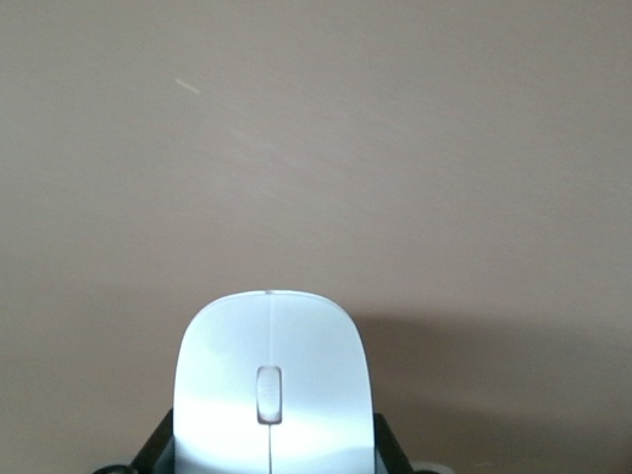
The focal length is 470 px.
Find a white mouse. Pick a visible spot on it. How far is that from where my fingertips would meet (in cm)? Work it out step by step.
Where the fingertips would meet: at (276, 433), depth ~ 16.4 cm
White mouse: at (273, 414), depth ~ 13.8 cm
Forward = object depth - fingertip depth = 13.8 - 16.4 = -2.6 cm
Right of the fingertips ~ 0.1 cm
Down from the fingertips ~ -1.6 cm
Total distance = sqrt(forward**2 + right**2 + down**2) = sqrt((-2.6)**2 + 0.1**2 + (-1.6)**2) = 3.1 cm
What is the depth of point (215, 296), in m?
0.259
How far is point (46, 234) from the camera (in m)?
0.268
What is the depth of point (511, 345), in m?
0.243
